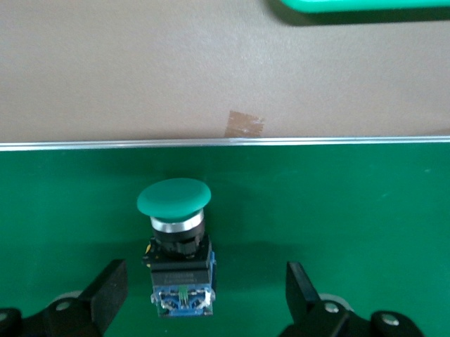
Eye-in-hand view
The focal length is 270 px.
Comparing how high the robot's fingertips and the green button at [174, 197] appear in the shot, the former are lower.
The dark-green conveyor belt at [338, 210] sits 8.7 centimetres from the gripper's fingertips.
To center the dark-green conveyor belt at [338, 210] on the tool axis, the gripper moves 8.0 centimetres to the right and 3.3 centimetres up.
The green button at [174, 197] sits 5.2 centimetres from the gripper's fingertips.
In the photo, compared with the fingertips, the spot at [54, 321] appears lower.
